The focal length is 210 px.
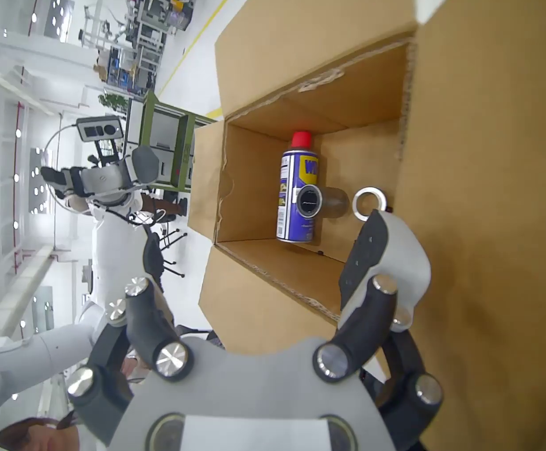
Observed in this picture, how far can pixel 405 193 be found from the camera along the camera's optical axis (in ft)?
0.49

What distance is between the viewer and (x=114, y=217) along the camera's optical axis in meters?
0.41

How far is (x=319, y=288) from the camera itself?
25.4 cm

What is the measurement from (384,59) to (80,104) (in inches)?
288.24

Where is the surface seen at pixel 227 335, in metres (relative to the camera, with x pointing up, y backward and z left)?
(-0.162, -0.313, 0.069)

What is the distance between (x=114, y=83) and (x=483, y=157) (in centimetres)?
703.0

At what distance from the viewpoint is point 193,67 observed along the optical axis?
10.222ft

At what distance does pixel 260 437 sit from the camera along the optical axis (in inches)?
1.83

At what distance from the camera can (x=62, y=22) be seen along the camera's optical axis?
376.0 centimetres

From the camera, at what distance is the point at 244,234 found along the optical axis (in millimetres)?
429

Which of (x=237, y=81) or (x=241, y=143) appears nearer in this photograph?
(x=237, y=81)

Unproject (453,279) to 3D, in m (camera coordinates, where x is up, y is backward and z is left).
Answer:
(-0.033, -0.128, -0.109)

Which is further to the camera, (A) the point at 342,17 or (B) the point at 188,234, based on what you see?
(B) the point at 188,234

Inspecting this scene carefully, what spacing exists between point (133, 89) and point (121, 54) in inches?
31.82

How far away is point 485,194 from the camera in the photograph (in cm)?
11.2

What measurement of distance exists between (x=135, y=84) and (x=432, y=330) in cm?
697.6

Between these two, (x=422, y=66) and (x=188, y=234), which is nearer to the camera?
(x=422, y=66)
